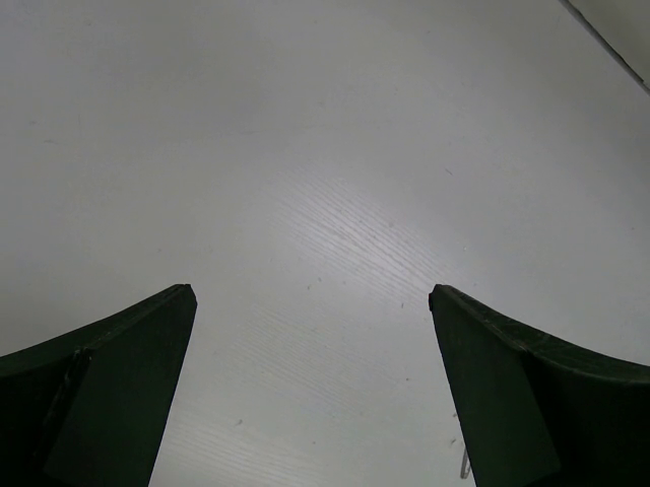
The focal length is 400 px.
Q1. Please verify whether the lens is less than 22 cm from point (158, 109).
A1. no

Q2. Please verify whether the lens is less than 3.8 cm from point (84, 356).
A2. no

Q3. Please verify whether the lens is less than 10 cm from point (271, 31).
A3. no

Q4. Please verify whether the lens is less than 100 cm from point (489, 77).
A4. yes

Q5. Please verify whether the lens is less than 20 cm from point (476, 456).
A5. yes

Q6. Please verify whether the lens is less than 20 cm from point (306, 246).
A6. no

